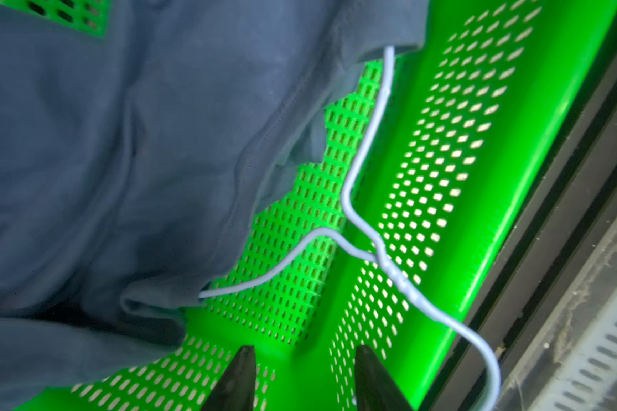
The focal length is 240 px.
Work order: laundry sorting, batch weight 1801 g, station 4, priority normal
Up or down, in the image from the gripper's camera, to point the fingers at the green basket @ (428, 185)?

Up

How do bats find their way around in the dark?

Many bats use echolocation, making high-pitched calls and listening for the echoes.

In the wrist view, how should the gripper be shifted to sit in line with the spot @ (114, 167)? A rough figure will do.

4 inches to the left, then 2 inches up

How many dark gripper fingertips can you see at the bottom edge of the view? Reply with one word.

Two

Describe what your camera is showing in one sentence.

A dark blue-grey piece of fabric with a pale cord coming out of it lies in a bright green perforated plastic basket, with two black gripper fingertips at the bottom edge.

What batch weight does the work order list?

1801 g

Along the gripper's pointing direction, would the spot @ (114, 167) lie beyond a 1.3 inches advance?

Yes

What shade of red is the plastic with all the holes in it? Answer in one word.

Green

